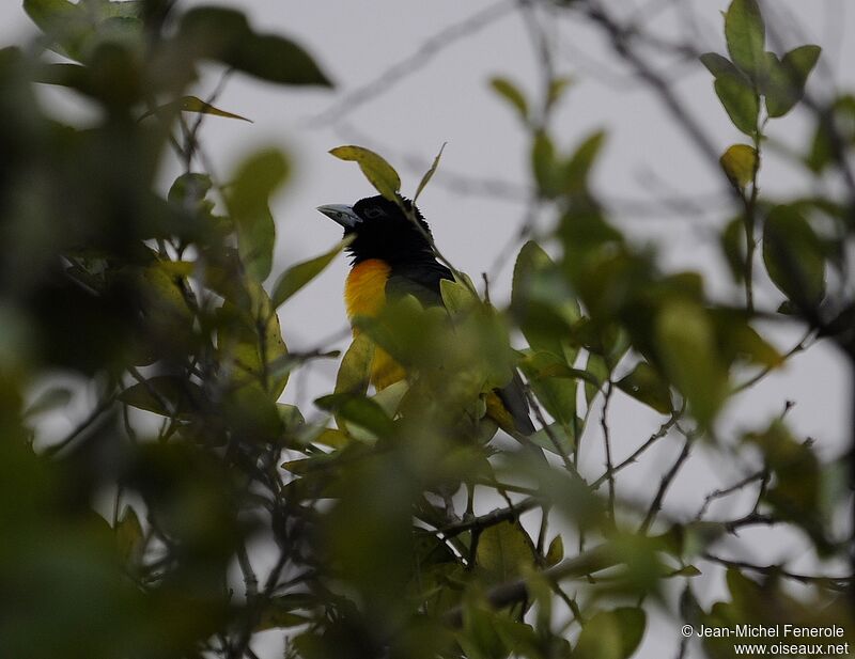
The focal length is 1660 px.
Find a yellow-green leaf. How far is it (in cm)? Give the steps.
Position in the image: (692, 357)
Edge pixels: (674, 300), (711, 421)
Size in the image = √((711 - 674)² + (421 - 300)²) = 127 px
Real size ≈ 3.8 cm
Depth = focal length · real size / size in the image = 1660 · 3.8 / 127 = 49.7 cm
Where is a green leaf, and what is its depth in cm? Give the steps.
Position in the image: (247, 47)
Edge pixels: (182, 19), (329, 82)
Size in the image = √((329 - 182)² + (82 - 19)²) = 160 px
Real size ≈ 4.6 cm
Depth = focal length · real size / size in the image = 1660 · 4.6 / 160 = 47.7 cm
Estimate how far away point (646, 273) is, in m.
0.53
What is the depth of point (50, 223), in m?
0.46
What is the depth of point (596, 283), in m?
0.55
